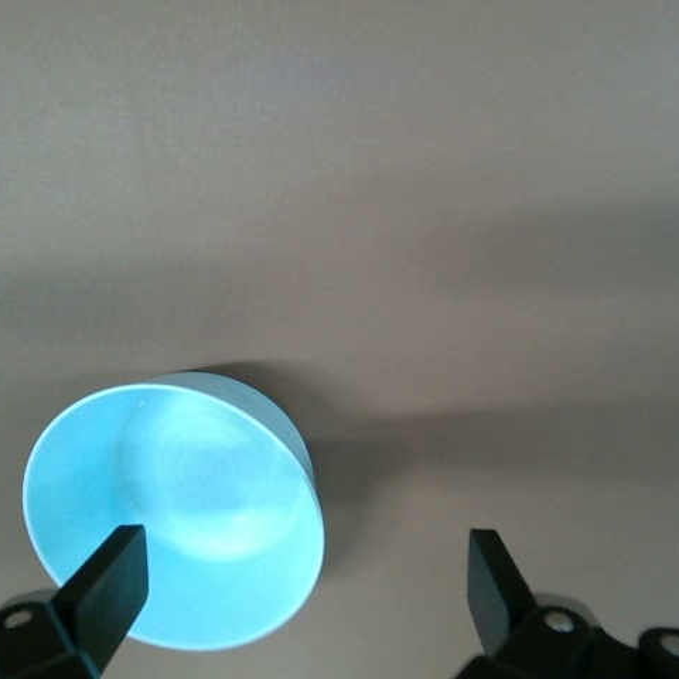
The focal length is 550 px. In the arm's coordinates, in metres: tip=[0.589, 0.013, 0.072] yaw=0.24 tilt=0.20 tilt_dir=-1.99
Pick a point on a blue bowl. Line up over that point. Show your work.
Blue bowl: at (176, 495)
Where the gripper would land: (344, 429)
Gap right in the picture ≈ -0.080 m
Gap up in the picture ≈ -0.035 m
Picture right, in the arm's axes = (cos(yaw), sin(yaw)) = (cos(0.24), sin(0.24)) = (0.971, 0.238)
Picture up, in the arm's axes = (-sin(yaw), cos(yaw)) = (-0.238, 0.971)
Move = gap right × picture right + gap up × picture up = -0.080 × (0.971, 0.238) + (-0.035) × (-0.238, 0.971) = (-0.069, -0.053) m
Goal = tip + move = (0.589, 0.013) + (-0.069, -0.053) = (0.520, -0.040) m
Distance to move = √((-0.069)² + (-0.053)²) = 0.087 m
Already lined up (within 0.02 m)? 0.087 ≥ 0.02, so no
